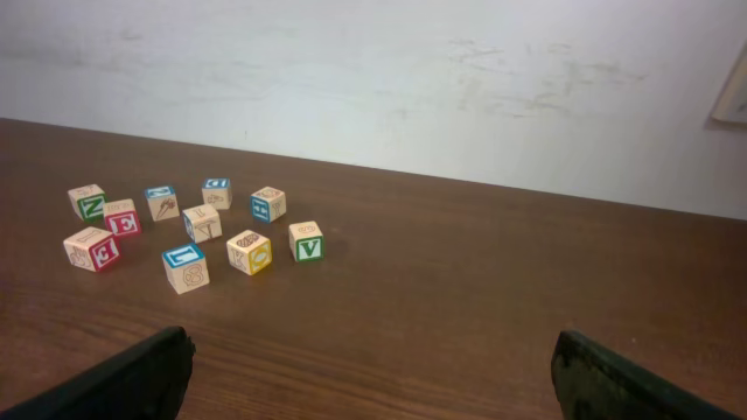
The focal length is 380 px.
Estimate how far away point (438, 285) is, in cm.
38.4
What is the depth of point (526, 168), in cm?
59.3
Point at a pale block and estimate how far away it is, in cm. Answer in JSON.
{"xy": [250, 246], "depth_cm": 37.1}
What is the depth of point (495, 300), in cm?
36.9
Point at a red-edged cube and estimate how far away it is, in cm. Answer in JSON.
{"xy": [91, 250], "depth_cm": 35.7}
